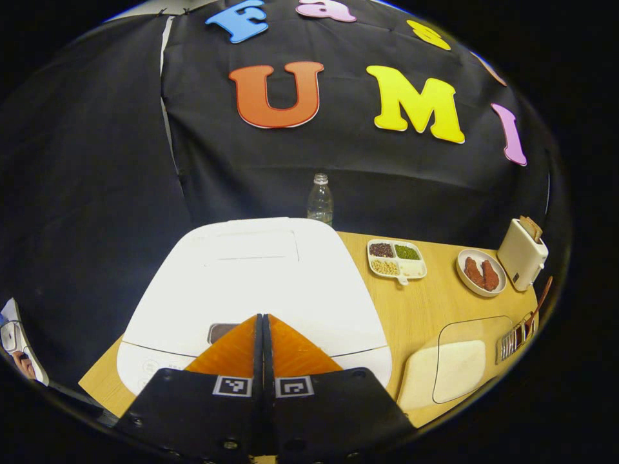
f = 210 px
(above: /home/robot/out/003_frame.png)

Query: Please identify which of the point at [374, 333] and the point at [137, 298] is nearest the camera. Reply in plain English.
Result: The point at [374, 333], it seems.
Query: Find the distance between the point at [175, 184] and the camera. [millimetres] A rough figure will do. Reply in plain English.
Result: 637 mm.
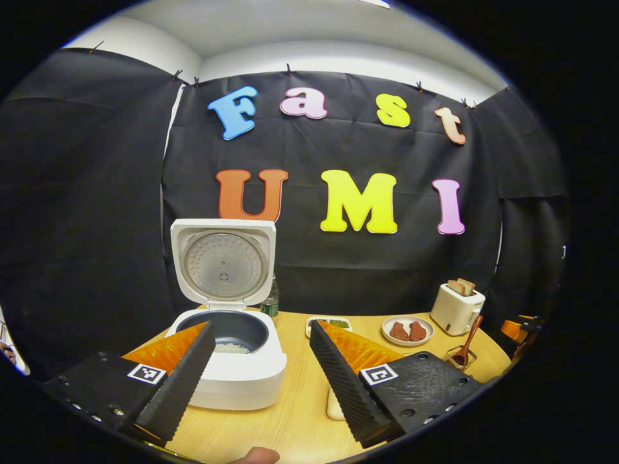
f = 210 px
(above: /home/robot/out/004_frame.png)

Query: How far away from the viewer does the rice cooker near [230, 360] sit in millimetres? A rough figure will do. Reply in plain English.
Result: I'd say 226 mm.
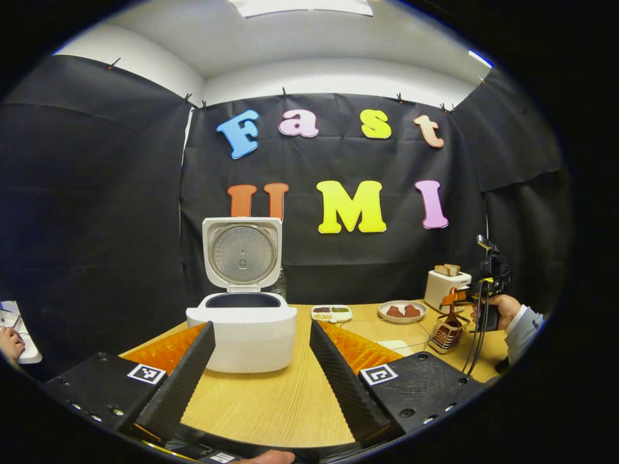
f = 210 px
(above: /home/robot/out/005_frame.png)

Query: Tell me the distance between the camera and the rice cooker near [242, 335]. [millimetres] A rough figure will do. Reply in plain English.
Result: Roughly 305 mm from the viewpoint.
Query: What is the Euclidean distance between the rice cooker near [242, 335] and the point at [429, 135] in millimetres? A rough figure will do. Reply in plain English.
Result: Straight line: 1387 mm.
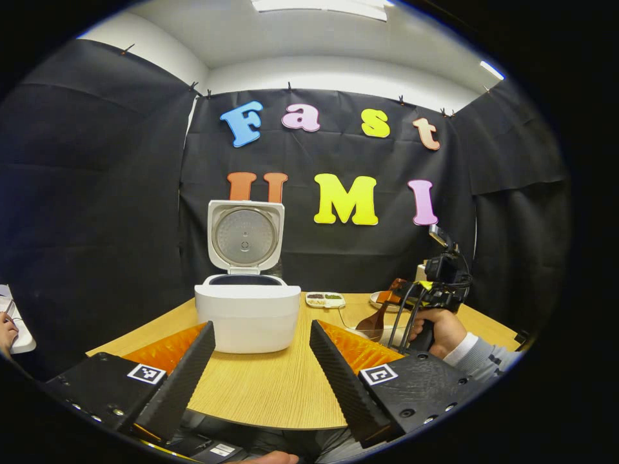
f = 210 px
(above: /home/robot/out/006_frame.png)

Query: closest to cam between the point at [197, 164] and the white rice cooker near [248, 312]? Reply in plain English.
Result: The closer one is the white rice cooker near [248, 312].
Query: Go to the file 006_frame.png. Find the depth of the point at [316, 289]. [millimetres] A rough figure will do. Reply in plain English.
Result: Looks like 1021 mm.
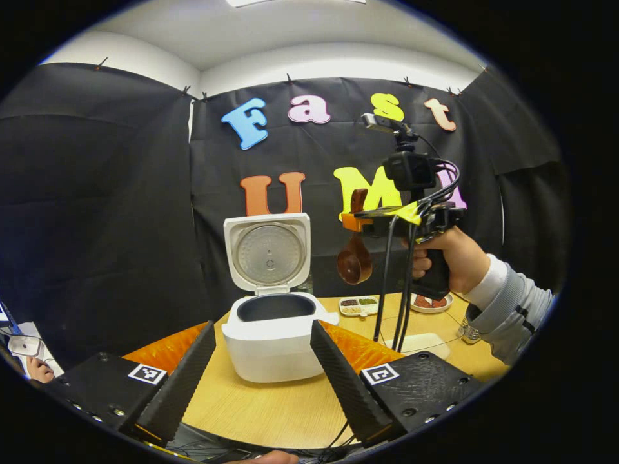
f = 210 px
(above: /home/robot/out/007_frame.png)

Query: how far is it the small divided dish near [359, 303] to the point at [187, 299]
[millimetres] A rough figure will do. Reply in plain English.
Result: About 789 mm, straight-line.
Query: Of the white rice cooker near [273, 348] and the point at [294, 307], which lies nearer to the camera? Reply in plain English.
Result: The closer one is the white rice cooker near [273, 348].
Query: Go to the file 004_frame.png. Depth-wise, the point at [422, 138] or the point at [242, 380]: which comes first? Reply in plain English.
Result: That would be the point at [242, 380].
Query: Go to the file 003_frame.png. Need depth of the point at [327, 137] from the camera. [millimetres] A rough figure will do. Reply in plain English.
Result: Roughly 583 mm.
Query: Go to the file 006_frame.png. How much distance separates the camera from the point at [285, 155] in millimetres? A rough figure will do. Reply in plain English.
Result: Somewhere near 1035 mm.
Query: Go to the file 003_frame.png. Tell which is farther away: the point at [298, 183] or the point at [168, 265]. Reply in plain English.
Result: Probably the point at [298, 183].
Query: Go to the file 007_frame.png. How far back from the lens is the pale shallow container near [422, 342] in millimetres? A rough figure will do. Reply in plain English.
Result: 422 mm.
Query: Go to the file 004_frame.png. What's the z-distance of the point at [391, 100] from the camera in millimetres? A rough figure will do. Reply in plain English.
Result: 801 mm or so.
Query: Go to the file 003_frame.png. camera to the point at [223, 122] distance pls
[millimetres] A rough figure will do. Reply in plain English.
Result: 560 mm.
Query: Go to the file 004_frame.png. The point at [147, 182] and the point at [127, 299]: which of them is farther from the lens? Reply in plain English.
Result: The point at [147, 182] is further away.
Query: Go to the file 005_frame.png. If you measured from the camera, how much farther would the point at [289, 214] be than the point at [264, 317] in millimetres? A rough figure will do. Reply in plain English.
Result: by 670 mm
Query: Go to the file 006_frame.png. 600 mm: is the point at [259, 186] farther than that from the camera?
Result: yes
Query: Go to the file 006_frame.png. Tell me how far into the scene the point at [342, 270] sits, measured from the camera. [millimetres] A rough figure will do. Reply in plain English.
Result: The point at [342, 270] sits about 1032 mm away.
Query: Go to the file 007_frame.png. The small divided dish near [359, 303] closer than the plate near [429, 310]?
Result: no
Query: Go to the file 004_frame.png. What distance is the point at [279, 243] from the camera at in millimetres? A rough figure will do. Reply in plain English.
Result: Estimated at 850 mm.
